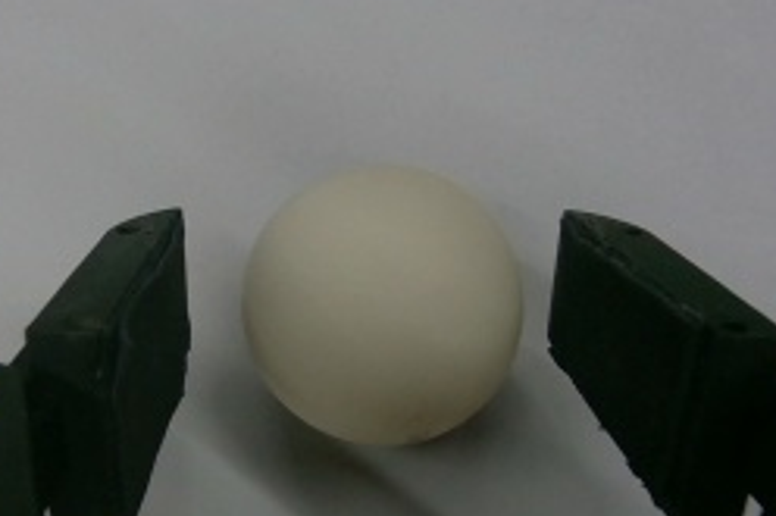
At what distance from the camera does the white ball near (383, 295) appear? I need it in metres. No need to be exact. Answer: Approx. 0.08 m
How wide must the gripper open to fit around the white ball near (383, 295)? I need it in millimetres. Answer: Approx. 37 mm
